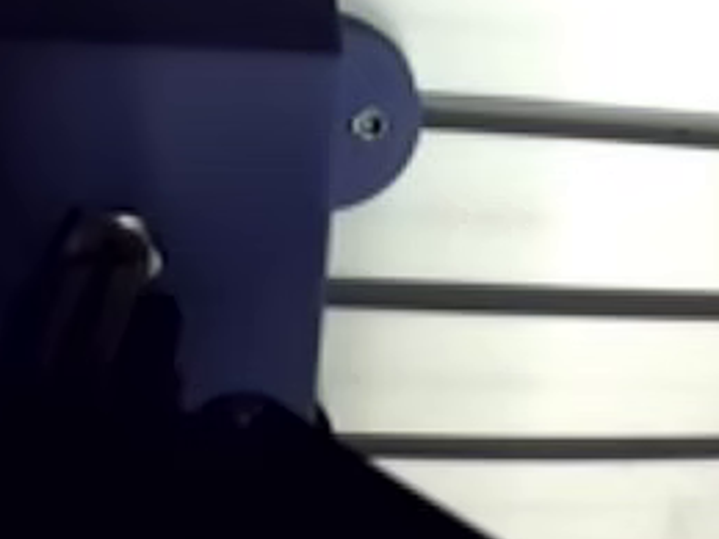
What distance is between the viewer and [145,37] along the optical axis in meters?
0.160

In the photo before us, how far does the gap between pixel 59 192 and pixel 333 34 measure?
0.051 metres

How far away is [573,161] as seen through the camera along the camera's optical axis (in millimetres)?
248

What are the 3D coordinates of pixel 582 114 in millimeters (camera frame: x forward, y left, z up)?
(247, -53, 36)

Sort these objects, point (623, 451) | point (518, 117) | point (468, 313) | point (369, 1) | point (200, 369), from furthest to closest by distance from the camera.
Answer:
point (623, 451), point (468, 313), point (518, 117), point (369, 1), point (200, 369)

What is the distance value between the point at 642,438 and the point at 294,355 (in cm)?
15.3

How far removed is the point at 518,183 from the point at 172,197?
106 mm

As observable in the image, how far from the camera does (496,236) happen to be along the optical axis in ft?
0.845

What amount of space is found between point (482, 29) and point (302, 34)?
0.074m

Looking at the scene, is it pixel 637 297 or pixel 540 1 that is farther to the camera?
pixel 637 297

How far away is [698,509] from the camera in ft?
1.030

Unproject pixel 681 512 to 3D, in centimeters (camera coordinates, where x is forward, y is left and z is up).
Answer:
(31.4, -10.1, -7.6)

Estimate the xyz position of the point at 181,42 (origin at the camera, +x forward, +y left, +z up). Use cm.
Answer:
(15.8, 2.7, 3.5)

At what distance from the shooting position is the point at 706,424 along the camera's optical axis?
295 millimetres

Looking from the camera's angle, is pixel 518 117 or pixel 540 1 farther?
pixel 518 117

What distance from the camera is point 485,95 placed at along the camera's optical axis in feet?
0.777

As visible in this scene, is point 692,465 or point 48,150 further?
point 692,465

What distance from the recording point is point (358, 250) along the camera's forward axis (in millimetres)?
257

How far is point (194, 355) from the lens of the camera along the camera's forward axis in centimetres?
18.5

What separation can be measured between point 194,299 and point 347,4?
0.081m

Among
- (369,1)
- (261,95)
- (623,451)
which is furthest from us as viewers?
(623,451)

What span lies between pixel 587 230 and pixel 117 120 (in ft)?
0.444

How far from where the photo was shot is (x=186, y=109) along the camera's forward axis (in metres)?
0.162
